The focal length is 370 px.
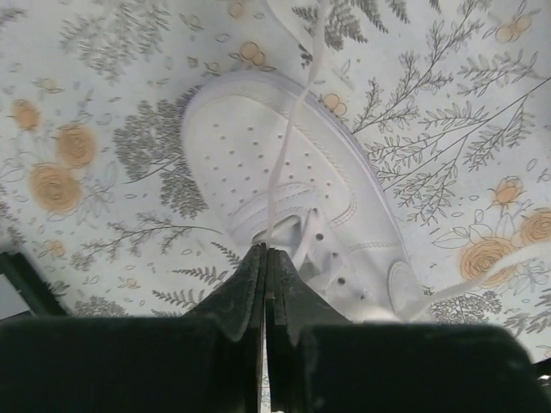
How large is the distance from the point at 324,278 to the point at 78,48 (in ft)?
0.694

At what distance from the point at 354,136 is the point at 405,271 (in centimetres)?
9.1

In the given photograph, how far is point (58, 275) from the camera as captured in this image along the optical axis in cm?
30.8

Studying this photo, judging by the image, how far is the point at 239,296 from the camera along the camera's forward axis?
91 millimetres

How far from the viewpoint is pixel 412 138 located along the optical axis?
24.0 centimetres

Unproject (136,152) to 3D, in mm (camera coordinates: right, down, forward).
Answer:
(-98, -38, 261)

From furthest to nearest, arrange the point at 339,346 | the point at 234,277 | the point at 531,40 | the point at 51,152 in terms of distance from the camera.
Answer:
the point at 51,152, the point at 531,40, the point at 234,277, the point at 339,346

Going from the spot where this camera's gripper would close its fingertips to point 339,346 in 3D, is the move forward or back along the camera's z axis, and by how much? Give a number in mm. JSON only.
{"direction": "back", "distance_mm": 118}

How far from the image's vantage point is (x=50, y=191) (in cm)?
27.9

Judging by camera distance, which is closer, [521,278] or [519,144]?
[519,144]

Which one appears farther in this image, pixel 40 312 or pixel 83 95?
pixel 40 312

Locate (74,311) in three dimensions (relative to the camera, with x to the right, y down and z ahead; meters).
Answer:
(-0.176, 0.092, 0.321)

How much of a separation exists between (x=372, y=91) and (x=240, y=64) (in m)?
0.084

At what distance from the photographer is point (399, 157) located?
0.245 metres

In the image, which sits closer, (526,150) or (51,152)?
(526,150)

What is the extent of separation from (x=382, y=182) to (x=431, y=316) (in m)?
0.119

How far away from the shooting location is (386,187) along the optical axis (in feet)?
0.833

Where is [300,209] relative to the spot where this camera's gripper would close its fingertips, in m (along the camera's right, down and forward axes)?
(0.015, -0.019, 0.058)

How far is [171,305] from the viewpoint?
309 mm

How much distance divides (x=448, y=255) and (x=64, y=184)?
290mm

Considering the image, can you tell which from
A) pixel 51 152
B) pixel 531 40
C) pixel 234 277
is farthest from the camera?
pixel 51 152

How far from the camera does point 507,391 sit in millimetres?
29

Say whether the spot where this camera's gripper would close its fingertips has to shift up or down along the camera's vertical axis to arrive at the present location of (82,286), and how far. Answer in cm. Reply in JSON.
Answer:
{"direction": "down", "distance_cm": 4.7}

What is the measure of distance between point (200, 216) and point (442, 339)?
0.254 m

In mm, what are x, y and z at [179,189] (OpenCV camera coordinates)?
(-70, -12, 269)

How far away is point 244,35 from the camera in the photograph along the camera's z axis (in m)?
0.226

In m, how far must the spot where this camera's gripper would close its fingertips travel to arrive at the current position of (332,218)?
0.071
